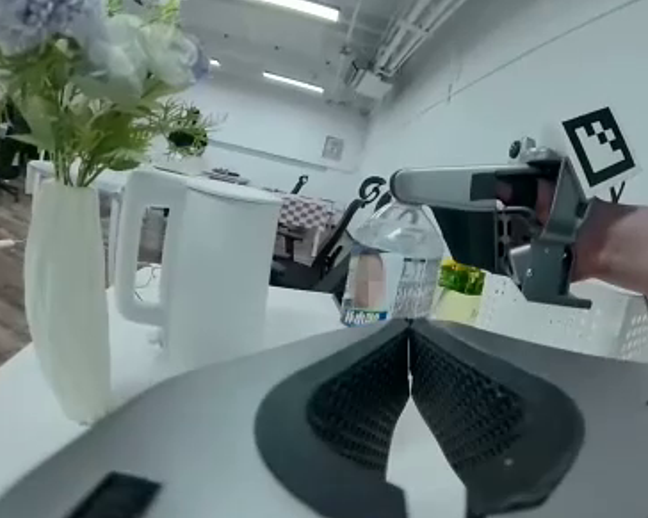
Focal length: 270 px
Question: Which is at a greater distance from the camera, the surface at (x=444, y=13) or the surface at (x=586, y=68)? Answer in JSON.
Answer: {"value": "surface at (x=444, y=13)"}

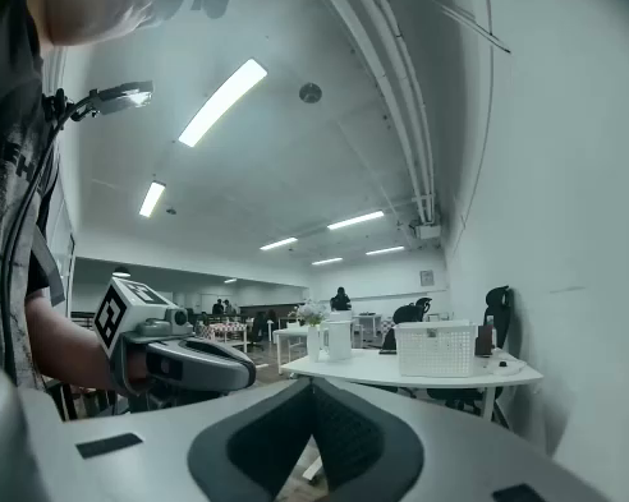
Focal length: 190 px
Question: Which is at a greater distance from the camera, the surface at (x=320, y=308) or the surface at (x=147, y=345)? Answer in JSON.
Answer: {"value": "surface at (x=320, y=308)"}

